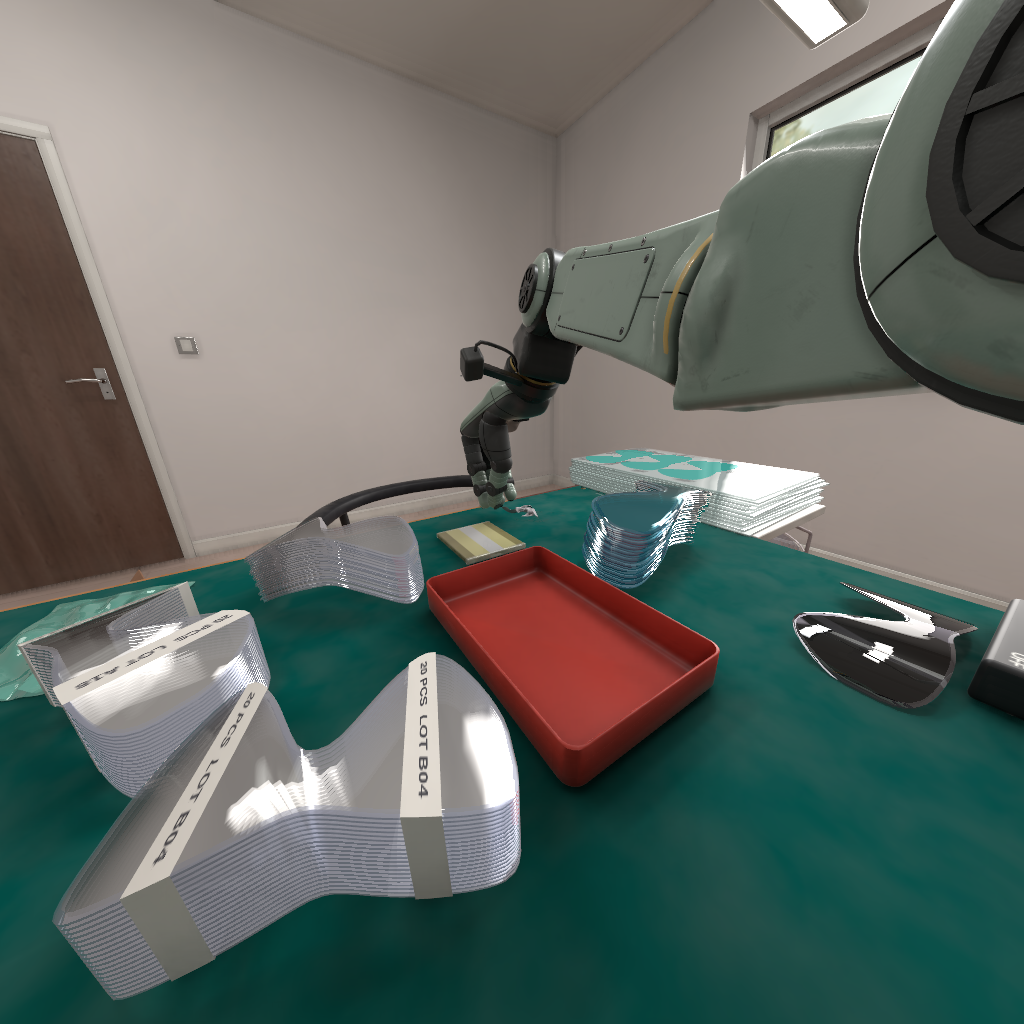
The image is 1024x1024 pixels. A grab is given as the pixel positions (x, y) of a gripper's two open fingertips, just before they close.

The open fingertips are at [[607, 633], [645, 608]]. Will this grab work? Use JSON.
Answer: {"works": true}

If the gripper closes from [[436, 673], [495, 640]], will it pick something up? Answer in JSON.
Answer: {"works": true}

